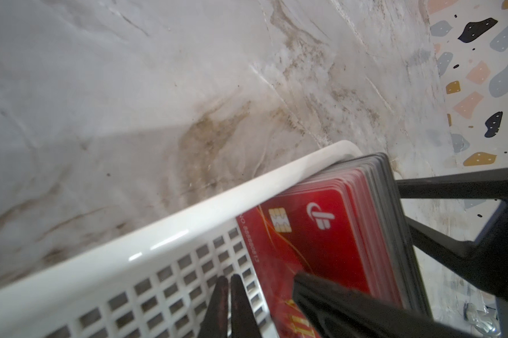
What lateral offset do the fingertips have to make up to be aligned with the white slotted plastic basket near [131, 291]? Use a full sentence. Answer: The horizontal offset in the image from the tool tip to the white slotted plastic basket is 3.9 cm left.
